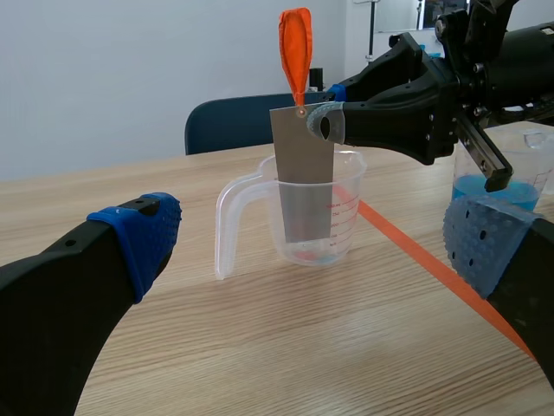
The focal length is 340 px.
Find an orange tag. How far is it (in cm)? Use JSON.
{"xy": [294, 48], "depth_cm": 17.6}
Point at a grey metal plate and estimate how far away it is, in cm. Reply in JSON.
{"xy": [302, 165], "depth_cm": 24.8}
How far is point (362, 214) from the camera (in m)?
0.395
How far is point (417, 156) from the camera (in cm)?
22.1
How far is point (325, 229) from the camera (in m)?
0.280
